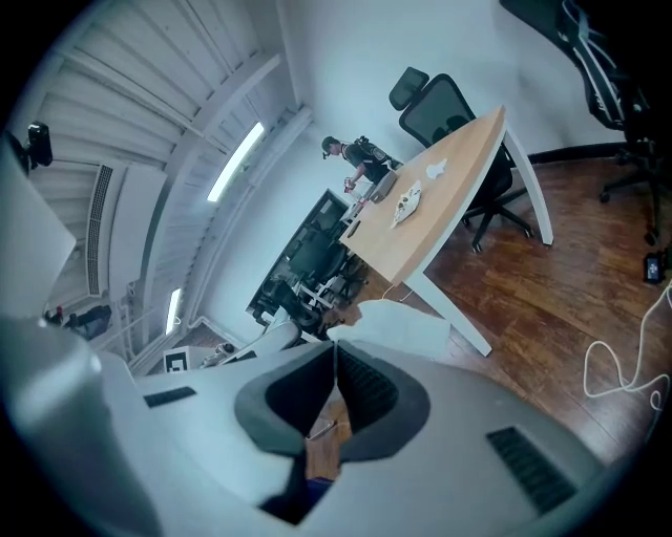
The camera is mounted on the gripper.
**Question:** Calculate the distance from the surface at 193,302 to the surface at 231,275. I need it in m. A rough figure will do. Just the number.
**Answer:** 1.1

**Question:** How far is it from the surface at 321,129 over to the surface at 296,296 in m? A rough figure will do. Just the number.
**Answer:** 3.1

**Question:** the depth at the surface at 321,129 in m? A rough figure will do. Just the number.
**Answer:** 2.5

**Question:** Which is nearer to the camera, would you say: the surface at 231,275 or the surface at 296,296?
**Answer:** surface at 296,296

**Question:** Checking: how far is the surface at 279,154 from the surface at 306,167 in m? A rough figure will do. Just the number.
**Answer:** 0.6

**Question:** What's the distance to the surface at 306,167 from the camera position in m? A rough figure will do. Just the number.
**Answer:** 3.0

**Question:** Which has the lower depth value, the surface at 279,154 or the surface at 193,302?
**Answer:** surface at 279,154

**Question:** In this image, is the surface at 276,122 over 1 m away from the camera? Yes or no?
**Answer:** Yes.

